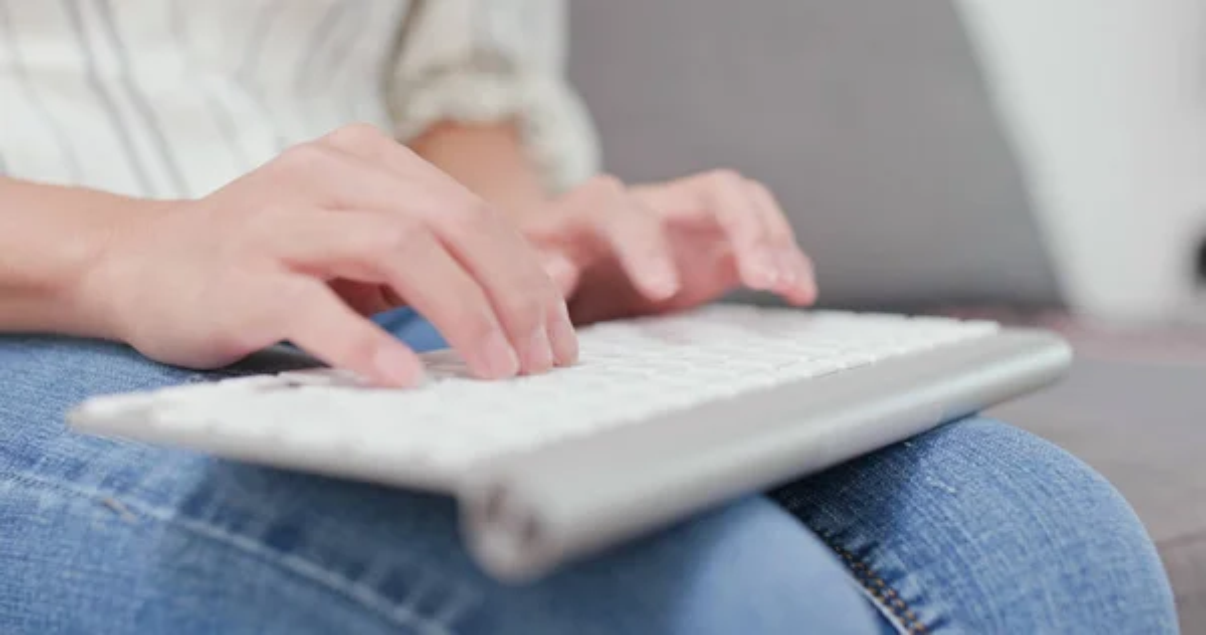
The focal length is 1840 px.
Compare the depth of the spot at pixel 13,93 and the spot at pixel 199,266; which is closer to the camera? That's the spot at pixel 199,266.
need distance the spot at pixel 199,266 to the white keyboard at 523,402 Approximately 13.6 cm.
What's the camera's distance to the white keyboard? Looks like 55.9 cm.
